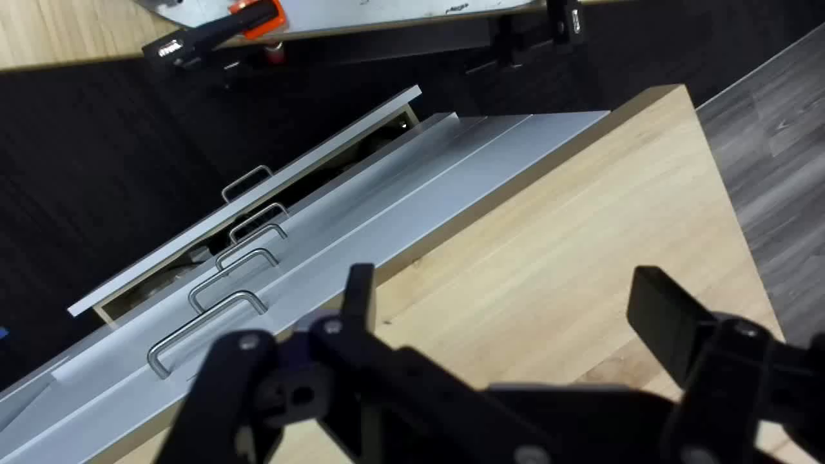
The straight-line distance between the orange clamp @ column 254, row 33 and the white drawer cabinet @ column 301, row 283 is 8.0 inches.
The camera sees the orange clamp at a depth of 14.6 inches.
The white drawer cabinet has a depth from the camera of 15.8 inches.
